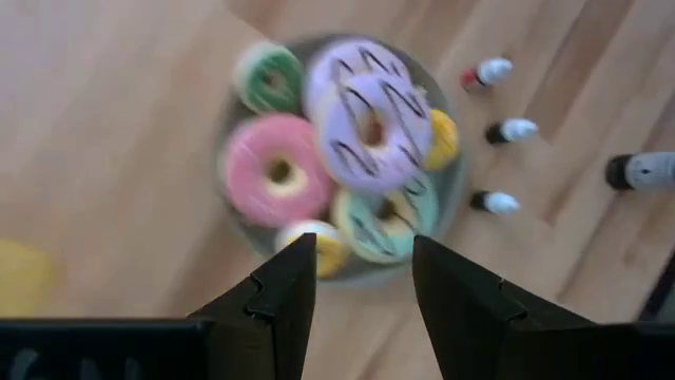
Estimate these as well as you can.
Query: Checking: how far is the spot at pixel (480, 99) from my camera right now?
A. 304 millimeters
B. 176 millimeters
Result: A. 304 millimeters
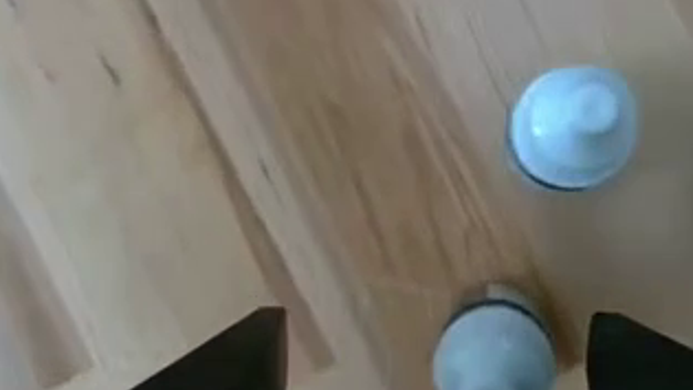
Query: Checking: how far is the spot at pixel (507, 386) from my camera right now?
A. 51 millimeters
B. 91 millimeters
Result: B. 91 millimeters
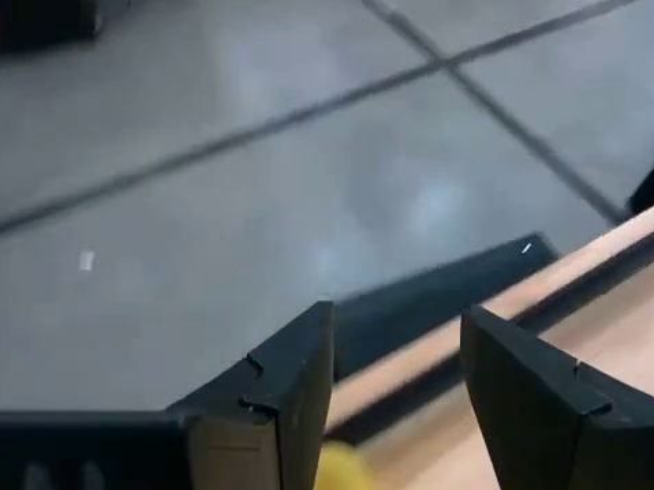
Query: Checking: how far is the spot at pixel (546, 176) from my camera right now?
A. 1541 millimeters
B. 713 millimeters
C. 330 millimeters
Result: A. 1541 millimeters
